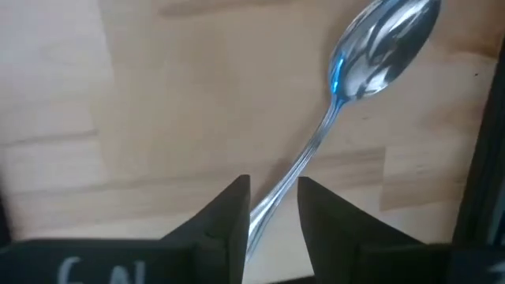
Looking down the gripper's axis, how far ahead of the tips is the silver spoon located at (381,42)? Answer in centimetres. Digits only.
Answer: 4.7
Work out how far left or right the silver spoon located at (381,42) is from the claw. Answer in centimetres.
Answer: 5.7 to the right
For the gripper to line up with the silver spoon located at (381,42), what vertical move in the gripper's own frame is needed? Answer in centimetres.
Answer: 5.8 up
